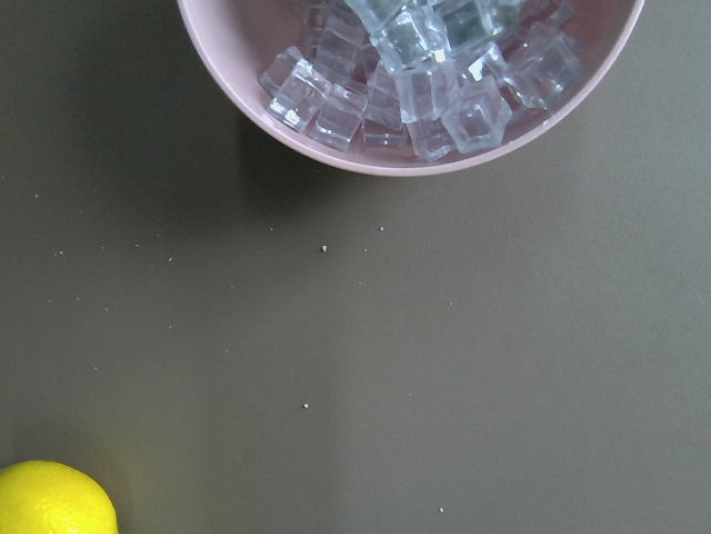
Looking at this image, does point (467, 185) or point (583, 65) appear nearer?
point (583, 65)

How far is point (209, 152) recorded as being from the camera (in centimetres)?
32.2

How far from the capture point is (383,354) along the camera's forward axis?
12.65 inches

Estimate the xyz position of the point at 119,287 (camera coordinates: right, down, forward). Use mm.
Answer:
(-154, 14, 333)

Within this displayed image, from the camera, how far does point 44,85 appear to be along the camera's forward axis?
0.328 m

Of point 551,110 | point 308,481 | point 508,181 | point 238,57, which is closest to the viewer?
point 551,110

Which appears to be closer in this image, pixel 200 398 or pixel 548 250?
pixel 548 250

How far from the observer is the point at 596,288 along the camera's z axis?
30.8 cm

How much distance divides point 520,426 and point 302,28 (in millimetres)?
271

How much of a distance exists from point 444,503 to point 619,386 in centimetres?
13.0

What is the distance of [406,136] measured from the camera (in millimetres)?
265

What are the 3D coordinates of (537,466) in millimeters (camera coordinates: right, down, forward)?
(112, 125, 318)

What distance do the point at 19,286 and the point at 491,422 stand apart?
0.318 meters

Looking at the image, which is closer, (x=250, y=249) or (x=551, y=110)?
(x=551, y=110)

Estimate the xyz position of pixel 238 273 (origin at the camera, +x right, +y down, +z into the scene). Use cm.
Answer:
(-7.5, 0.5, 32.6)

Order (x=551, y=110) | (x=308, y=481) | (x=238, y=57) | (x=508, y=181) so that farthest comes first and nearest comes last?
(x=308, y=481) > (x=508, y=181) > (x=238, y=57) > (x=551, y=110)

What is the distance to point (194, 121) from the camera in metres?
0.322

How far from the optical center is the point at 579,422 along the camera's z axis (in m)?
0.314

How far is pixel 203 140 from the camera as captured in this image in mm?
322

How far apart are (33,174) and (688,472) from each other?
451mm

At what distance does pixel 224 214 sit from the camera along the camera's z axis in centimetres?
32.4

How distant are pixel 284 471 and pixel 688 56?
350 millimetres

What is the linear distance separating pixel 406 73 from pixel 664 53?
0.563ft
